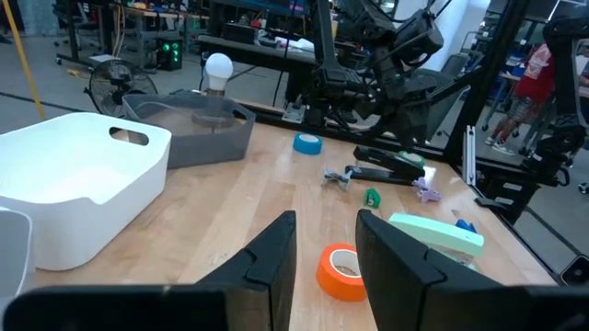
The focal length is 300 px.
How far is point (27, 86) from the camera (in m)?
2.96
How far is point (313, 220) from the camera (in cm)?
42.0
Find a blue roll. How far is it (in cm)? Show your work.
Location: (307, 143)
Edges: (293, 142), (322, 146)
Size in the image = √((322 − 293)² + (146 − 142)²) = 29 px
True size ≈ 6.1 cm
Depth = focal length × true size / size in the image = 300 × 6.1 / 29 = 63.1 cm
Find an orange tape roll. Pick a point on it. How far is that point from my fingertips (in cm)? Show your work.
Where the fingertips would meet: at (324, 220), depth ≈ 11.0 cm
Orange tape roll: at (338, 269), depth ≈ 31.0 cm
Ahead = object depth − fingertip depth = 31.0 − 11.0 = 20.0 cm
Right of the fingertips ≈ 3.3 cm
Down from the fingertips ≈ 8.7 cm
Distance = √(ahead² + right² + down²) = √(20.0² + 3.3² + 8.7²) = 22.1 cm
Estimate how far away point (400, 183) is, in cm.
58.1
